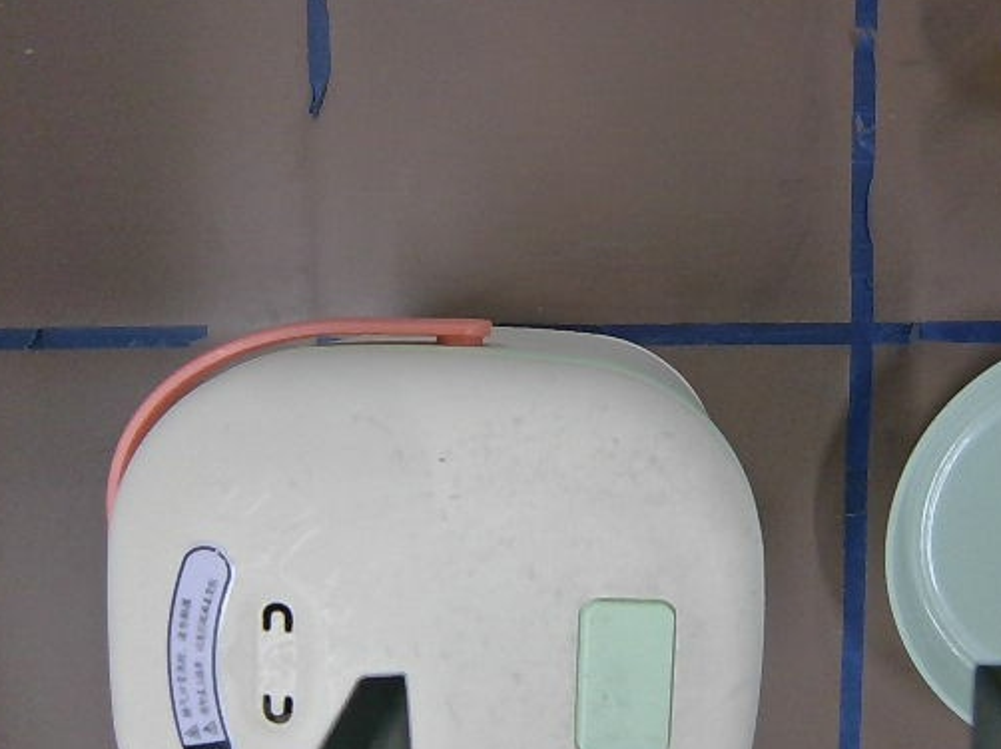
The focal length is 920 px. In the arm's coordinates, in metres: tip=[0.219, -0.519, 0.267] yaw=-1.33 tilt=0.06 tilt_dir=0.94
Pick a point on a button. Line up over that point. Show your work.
Button: at (627, 634)
Spot straight below the gripper: (675, 557)
Offset right in the image ≈ -0.013 m
Offset up in the image ≈ -0.020 m
Image right, in the arm's axes = (cos(yaw), sin(yaw)) = (cos(-1.33), sin(-1.33)) = (0.238, -0.971)
Image up, in the arm's axes = (-sin(yaw), cos(yaw)) = (0.971, 0.238)
Move = offset right × image right + offset up × image up = -0.013 × (0.238, -0.971) + (-0.020) × (0.971, 0.238) = (-0.023, 0.008) m
New position = tip + move = (0.219, -0.519) + (-0.023, 0.008) = (0.196, -0.511) m
Distance to move = √((-0.023)² + 0.008²) = 0.024 m
Lined up before moving (within 0.02 m)? 0.024 ≥ 0.02, so no
